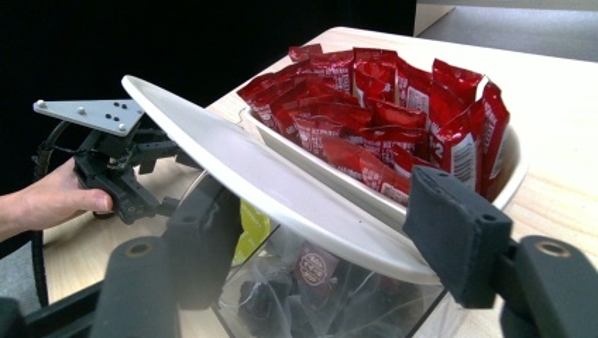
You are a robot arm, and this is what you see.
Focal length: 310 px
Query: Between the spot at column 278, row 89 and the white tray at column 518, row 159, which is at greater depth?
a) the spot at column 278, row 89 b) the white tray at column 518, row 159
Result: a
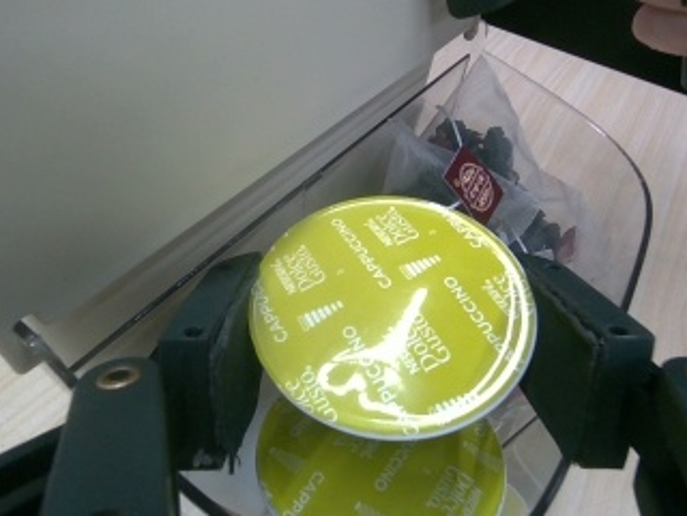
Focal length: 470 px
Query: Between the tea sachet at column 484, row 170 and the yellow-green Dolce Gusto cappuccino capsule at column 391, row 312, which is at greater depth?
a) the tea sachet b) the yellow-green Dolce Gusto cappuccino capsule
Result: a
